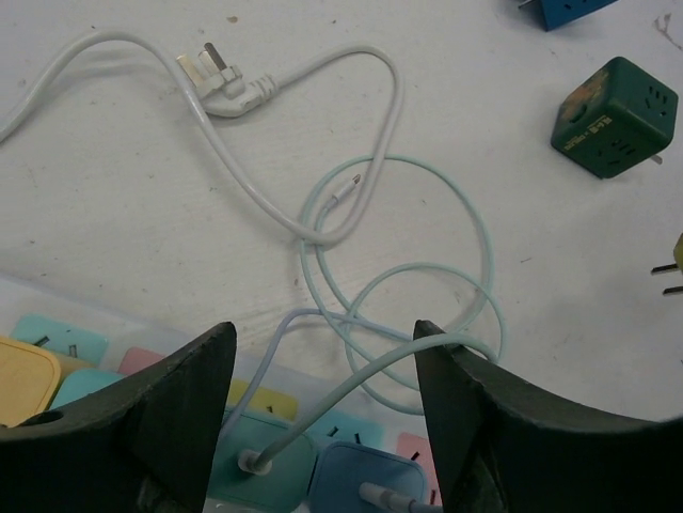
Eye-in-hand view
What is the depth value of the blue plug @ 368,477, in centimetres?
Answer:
about 14.3 centimetres
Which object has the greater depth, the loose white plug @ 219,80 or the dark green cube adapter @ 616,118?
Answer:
the dark green cube adapter
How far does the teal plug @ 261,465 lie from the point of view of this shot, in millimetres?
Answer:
about 130 millimetres
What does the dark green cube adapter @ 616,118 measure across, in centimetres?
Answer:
about 7.7 centimetres
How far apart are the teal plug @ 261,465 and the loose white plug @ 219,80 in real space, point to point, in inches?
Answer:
about 7.6 inches
